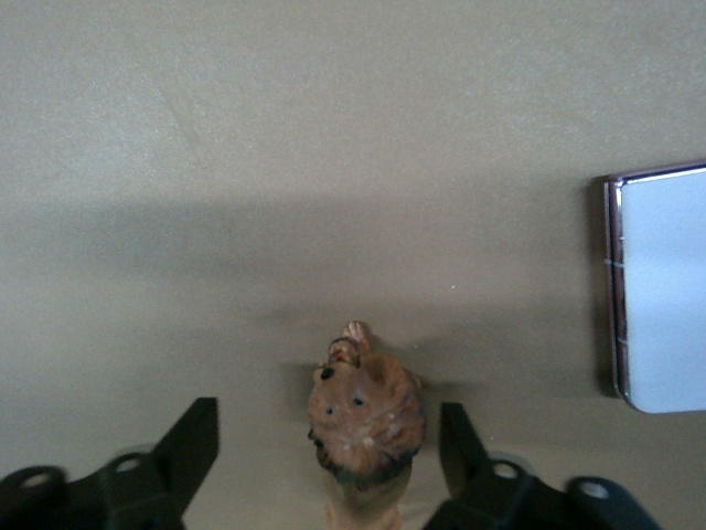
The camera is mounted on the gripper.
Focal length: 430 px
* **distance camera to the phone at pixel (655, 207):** 13.5cm.
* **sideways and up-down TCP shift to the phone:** Right: 10.6cm / up: 8.4cm.
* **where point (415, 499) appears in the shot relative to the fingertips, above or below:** Below.
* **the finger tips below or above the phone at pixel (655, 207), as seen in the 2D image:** Below.
